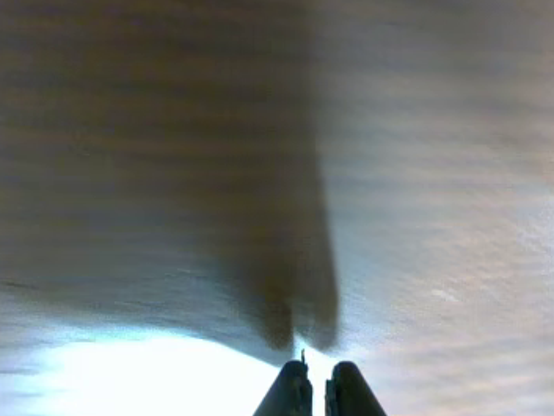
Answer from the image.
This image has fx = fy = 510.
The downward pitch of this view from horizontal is 58 degrees.
